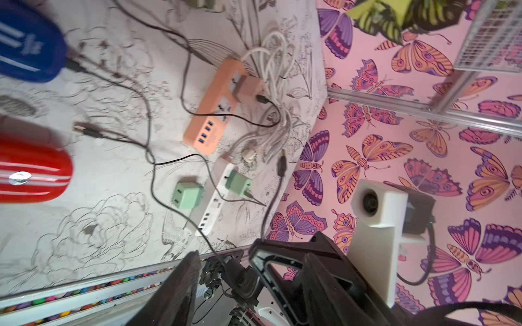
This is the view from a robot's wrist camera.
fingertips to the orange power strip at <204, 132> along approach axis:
22.5 cm
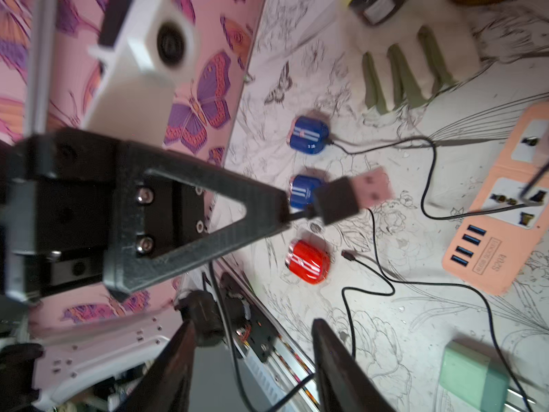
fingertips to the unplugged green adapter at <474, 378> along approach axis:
6.4 cm
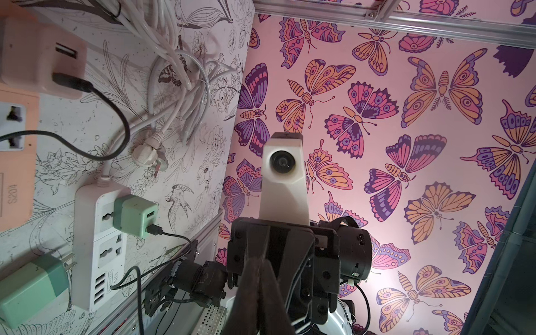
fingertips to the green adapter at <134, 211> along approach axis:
12.3 cm
